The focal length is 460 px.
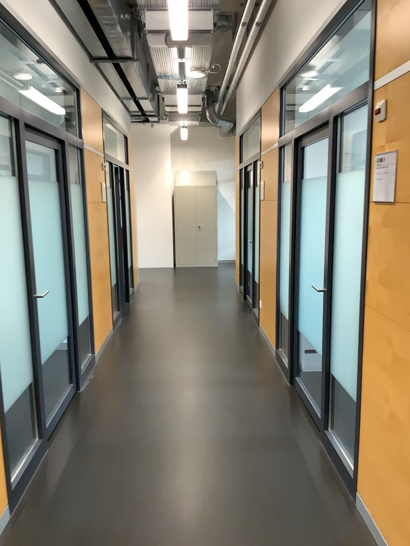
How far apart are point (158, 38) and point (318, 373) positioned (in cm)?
332

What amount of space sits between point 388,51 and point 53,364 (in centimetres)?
280

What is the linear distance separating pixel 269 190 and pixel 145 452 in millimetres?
2802

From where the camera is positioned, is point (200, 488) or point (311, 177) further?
point (311, 177)

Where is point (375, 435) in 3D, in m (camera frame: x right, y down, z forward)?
(0.79, 0.77, 2.09)

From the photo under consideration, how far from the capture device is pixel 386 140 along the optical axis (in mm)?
1970

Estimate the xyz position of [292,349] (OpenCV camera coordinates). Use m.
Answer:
(0.81, 0.76, 4.18)

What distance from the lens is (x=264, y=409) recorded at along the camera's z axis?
3.51 meters

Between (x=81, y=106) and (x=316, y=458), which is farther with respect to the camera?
(x=81, y=106)

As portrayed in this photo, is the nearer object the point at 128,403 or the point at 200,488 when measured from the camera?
the point at 200,488

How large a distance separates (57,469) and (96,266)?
2310mm

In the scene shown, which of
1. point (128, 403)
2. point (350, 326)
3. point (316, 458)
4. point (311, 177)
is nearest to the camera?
point (350, 326)

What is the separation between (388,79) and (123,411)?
282 cm

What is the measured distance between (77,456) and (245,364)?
6.59ft

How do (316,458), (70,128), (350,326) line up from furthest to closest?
(70,128) > (316,458) > (350,326)

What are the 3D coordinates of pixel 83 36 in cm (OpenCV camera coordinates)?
(-108, -207, 408)

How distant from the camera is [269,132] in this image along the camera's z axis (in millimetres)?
4566

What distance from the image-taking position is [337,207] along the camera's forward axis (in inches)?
108

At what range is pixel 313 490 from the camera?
2.52 m

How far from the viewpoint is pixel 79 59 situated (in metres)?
4.09

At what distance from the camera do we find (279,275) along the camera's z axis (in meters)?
4.40

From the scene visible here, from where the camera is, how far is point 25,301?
2613mm

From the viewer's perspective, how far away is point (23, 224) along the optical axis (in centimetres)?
266
